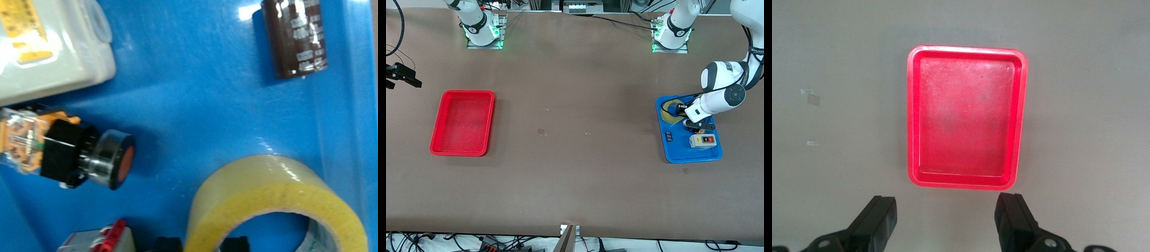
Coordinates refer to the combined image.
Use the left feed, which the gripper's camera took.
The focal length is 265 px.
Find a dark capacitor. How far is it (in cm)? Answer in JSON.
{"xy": [295, 34], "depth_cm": 13.7}
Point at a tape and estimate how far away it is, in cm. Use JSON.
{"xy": [284, 197], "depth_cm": 13.7}
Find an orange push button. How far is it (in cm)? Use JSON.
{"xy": [108, 159], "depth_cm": 14.6}
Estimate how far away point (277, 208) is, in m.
0.139
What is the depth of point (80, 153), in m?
0.148
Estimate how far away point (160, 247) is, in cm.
13.6
